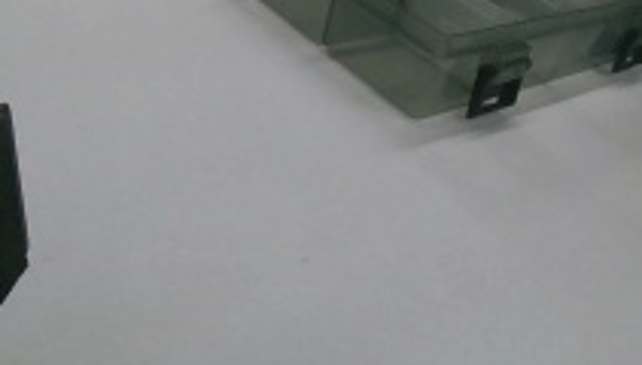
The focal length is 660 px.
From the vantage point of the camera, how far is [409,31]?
25.7 centimetres

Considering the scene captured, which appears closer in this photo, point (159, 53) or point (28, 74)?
point (28, 74)

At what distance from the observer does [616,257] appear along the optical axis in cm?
23.6

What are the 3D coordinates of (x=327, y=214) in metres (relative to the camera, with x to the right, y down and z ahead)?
(0.002, 0.010, 0.220)

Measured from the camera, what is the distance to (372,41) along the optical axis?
0.279 m

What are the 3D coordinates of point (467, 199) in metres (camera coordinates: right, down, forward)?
(0.052, 0.005, 0.243)

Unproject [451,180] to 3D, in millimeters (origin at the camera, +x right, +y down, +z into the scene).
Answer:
(48, -1, 249)

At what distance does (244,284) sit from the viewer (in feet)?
0.622

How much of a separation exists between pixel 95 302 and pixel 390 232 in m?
0.095

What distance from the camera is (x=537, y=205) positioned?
0.250 metres

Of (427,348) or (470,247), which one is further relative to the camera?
(470,247)

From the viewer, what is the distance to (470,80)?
27.2 centimetres

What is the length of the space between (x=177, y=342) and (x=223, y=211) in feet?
0.167

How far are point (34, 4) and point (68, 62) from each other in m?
0.052

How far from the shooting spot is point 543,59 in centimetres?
30.5

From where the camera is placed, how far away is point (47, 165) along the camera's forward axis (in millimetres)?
208

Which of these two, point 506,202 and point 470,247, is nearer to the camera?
point 470,247

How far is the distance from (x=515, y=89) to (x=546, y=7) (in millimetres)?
57

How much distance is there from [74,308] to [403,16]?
0.163 m

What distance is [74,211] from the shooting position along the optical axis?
0.195m

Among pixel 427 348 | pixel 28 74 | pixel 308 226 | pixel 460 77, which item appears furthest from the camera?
pixel 460 77

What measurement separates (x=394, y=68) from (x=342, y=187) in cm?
6.8

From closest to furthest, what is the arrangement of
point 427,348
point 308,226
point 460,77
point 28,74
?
1. point 427,348
2. point 308,226
3. point 28,74
4. point 460,77
